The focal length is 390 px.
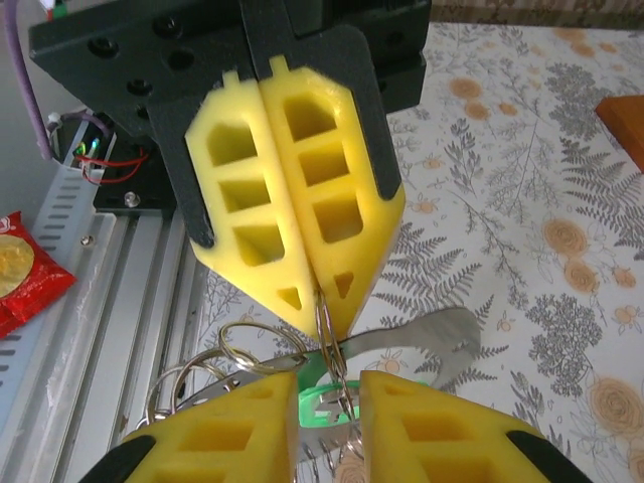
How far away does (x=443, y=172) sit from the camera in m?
0.395

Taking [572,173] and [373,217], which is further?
[572,173]

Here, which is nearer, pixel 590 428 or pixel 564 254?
pixel 590 428

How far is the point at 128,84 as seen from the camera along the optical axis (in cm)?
10.3

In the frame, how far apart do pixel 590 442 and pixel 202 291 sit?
304 mm

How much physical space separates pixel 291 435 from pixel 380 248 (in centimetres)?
4.5

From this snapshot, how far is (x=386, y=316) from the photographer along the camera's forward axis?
0.311 m

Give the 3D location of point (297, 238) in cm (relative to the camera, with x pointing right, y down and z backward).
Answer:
(-0.6, -0.1, -9.0)

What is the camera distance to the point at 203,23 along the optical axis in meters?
0.091

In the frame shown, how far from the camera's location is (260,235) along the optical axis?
95mm

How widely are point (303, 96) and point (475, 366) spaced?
267 mm

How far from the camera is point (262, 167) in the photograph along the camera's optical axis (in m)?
0.089

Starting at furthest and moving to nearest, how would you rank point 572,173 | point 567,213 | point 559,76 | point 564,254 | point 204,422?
1. point 559,76
2. point 572,173
3. point 567,213
4. point 564,254
5. point 204,422

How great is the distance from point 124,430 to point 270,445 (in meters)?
0.256

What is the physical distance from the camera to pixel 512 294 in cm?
32.7

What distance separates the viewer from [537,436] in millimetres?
62

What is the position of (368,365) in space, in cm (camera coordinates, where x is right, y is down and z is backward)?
(3.2, 9.2, -29.0)
